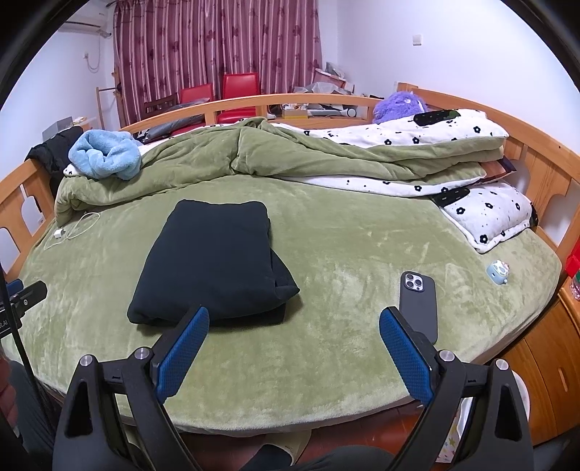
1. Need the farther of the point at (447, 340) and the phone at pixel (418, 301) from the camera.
the phone at pixel (418, 301)
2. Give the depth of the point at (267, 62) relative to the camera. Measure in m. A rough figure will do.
1.78 m
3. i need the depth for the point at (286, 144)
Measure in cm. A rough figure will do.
71 cm
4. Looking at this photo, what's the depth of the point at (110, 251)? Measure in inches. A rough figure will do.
18 in
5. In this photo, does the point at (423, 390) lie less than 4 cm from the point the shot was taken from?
no
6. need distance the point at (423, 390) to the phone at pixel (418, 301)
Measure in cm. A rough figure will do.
34 cm
